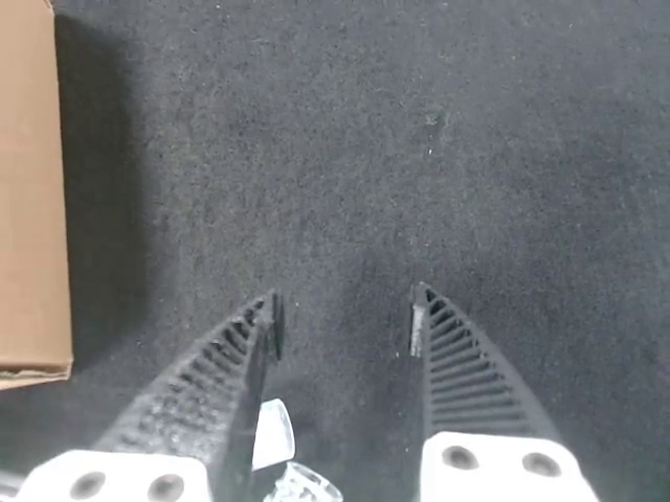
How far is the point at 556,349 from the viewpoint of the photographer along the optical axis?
0.563 feet

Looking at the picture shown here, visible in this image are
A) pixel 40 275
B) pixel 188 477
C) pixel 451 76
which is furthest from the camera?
pixel 451 76

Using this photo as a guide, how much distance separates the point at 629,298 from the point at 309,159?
13.1 centimetres

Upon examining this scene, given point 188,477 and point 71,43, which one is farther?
point 71,43

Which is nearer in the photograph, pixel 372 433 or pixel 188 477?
pixel 188 477

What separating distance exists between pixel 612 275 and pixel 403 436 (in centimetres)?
9.8

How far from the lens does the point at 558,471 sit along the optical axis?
7.8cm

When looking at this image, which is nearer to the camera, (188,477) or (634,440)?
(188,477)

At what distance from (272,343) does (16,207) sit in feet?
0.297

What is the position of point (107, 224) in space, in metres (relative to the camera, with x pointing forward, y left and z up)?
(0.183, 0.085, 0.008)

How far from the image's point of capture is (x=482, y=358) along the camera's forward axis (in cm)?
10.7

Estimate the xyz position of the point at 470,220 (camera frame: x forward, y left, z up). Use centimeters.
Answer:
(18.4, -5.5, 1.0)

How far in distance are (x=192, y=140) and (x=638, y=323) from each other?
0.183m

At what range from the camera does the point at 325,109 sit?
197 millimetres

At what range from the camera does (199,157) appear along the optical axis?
0.627 feet

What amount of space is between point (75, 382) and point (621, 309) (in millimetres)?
197

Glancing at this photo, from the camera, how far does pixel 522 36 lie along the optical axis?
0.207m

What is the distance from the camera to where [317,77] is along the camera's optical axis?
201 mm

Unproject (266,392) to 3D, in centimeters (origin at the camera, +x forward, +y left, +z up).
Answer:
(16.7, 2.2, -5.2)

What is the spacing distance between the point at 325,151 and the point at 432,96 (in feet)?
0.168

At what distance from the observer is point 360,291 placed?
0.579 ft

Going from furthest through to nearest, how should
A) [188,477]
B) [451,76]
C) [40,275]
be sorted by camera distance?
[451,76] → [40,275] → [188,477]

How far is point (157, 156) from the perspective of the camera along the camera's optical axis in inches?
7.53
